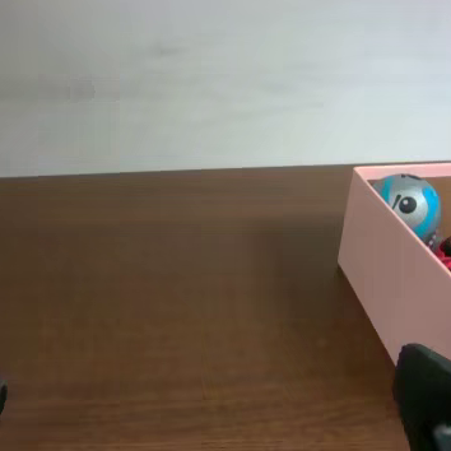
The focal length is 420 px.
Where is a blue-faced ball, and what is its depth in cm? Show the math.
Pixel: (409, 195)
Edges: (389, 175), (438, 225)
Apparent size = √((438 - 389)² + (225 - 175)²) = 70 px
True size ≈ 5.4 cm
Distance from the camera = focal length × true size / apparent size = 420 × 5.4 / 70 = 32.4 cm
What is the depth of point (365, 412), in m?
0.271
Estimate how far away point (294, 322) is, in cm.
34.5
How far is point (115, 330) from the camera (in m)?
0.344
